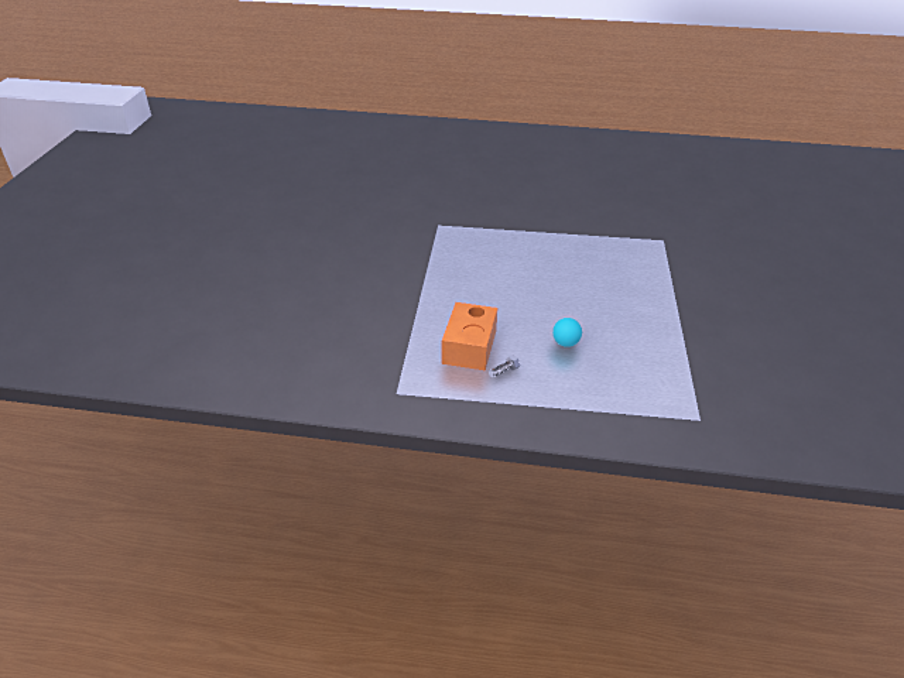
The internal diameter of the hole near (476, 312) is 1 in.
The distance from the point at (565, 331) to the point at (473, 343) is 5 in.
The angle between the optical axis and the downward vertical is 50 deg.
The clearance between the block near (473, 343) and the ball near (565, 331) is 3 in.
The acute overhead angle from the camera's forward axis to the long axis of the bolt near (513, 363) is 53 deg.
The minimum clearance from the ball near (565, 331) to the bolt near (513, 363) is 3 in.
